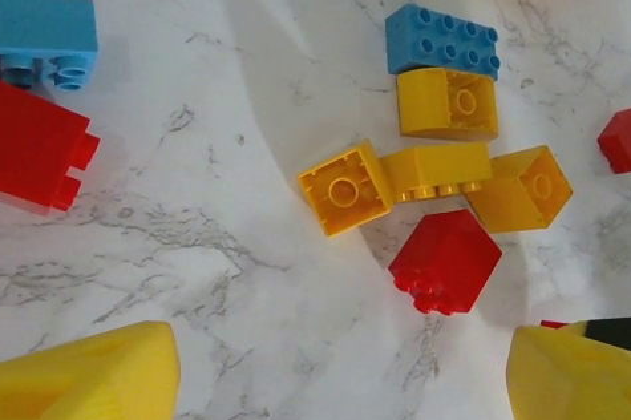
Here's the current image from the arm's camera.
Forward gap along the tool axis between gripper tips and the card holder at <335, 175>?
I can't tell, because I don't see any card holder.
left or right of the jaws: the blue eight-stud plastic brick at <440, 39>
Right
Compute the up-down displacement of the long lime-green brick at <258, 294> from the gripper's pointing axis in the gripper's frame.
No long lime-green brick in view, so I can't say.
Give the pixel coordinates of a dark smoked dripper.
I don't see a dark smoked dripper.
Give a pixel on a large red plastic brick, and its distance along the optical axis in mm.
<0, 137>, 154 mm
